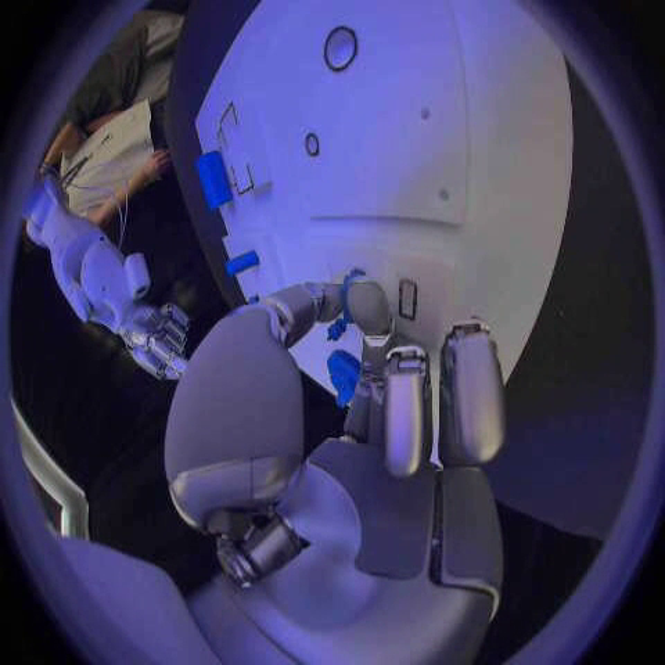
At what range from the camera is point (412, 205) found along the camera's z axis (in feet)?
0.258

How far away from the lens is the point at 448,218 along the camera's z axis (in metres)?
0.071

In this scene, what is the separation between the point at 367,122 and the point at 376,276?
2.83 inches

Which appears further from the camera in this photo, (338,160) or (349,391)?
(349,391)

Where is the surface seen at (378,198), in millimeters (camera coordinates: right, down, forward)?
(22, -56, 88)

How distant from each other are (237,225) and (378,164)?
212 millimetres

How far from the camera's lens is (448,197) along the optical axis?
67 millimetres

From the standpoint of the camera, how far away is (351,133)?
0.253 feet

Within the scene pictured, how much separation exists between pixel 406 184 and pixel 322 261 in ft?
0.273

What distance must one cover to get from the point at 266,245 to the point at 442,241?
0.571ft

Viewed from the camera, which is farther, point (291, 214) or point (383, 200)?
point (291, 214)

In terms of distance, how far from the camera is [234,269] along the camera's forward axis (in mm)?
186

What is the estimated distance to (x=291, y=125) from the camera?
0.310ft

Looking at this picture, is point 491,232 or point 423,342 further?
point 423,342

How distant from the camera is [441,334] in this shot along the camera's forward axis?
4.02 inches

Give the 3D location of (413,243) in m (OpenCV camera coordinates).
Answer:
(0.040, -0.038, 0.090)

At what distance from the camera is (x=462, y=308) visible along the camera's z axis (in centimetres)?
8.7

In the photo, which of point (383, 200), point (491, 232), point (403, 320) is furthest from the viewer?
point (403, 320)

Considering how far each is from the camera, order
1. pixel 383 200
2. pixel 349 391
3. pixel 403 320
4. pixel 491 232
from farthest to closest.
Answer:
pixel 349 391
pixel 403 320
pixel 383 200
pixel 491 232

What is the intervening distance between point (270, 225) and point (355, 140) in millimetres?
117

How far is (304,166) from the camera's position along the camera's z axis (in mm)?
107

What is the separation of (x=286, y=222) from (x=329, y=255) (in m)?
0.052

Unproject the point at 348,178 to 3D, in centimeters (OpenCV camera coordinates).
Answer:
(0.7, -7.0, 9.2)
